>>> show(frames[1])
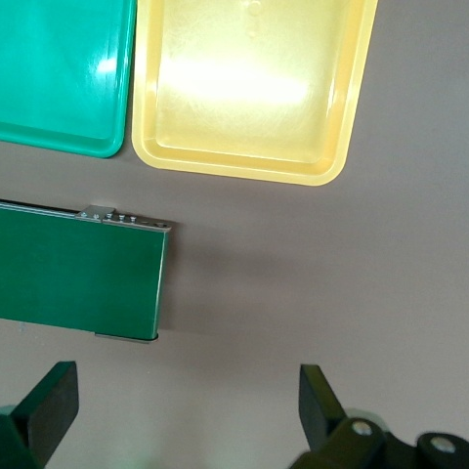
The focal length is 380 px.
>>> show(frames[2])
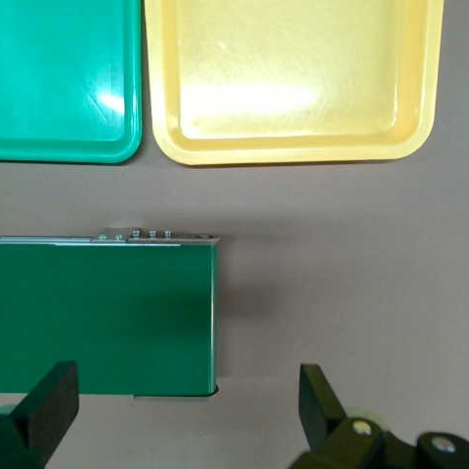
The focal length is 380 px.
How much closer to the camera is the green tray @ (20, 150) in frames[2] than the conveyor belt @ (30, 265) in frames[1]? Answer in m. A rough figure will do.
0.10 m.
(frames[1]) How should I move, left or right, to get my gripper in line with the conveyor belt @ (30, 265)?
Left.
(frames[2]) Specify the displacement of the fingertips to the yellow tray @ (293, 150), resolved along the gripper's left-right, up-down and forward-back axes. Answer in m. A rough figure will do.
Right 0.09 m, up 0.12 m, forward 0.21 m.
